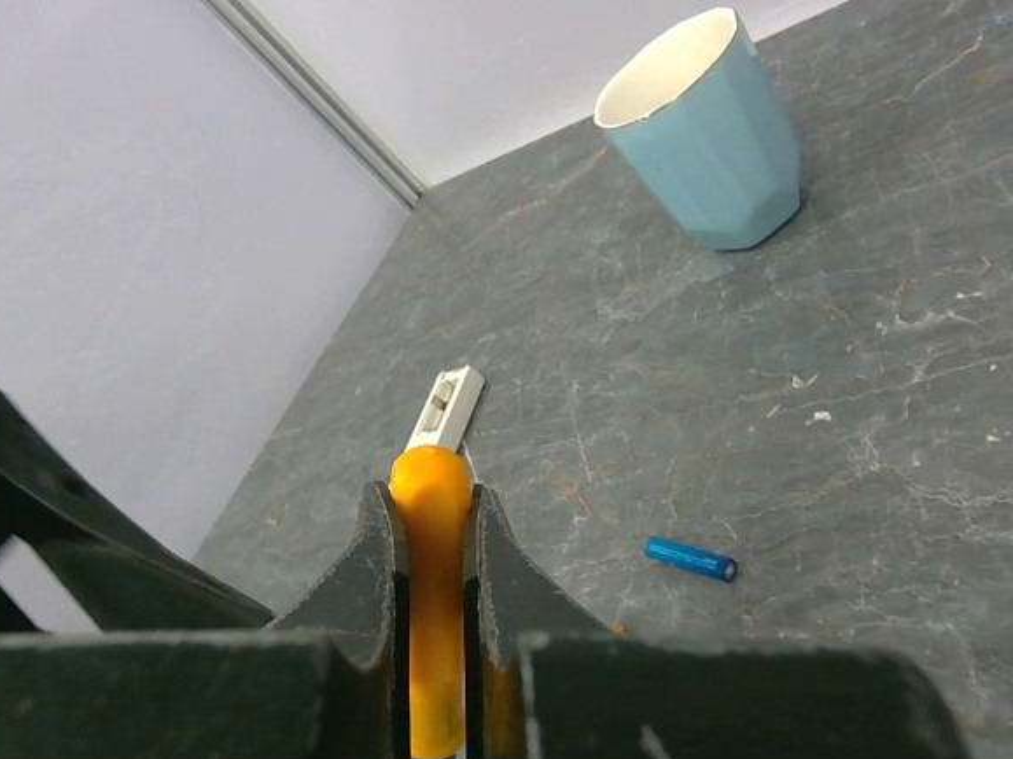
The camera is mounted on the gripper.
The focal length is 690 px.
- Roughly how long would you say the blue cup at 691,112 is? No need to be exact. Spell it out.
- twelve centimetres
